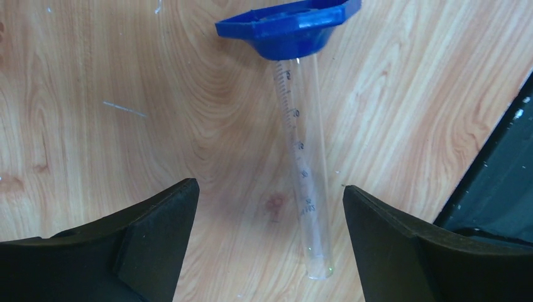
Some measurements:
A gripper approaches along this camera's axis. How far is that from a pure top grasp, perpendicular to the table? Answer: about 26 degrees
